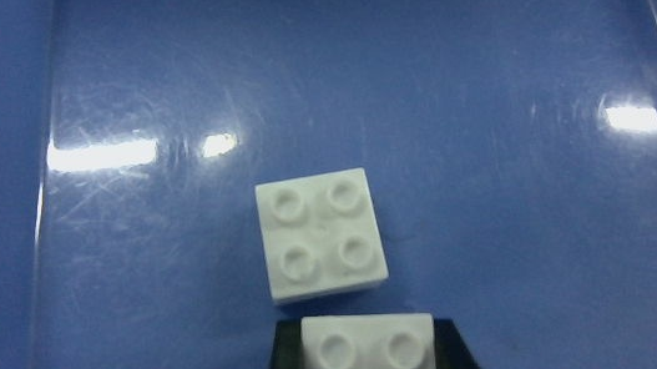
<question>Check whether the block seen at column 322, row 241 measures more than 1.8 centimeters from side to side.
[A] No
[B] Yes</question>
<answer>[B] Yes</answer>
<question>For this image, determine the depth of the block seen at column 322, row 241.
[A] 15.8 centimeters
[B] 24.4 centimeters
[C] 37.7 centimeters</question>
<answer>[A] 15.8 centimeters</answer>
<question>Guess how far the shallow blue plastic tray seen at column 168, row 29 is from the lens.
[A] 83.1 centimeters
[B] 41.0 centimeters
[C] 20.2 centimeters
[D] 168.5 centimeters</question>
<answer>[C] 20.2 centimeters</answer>
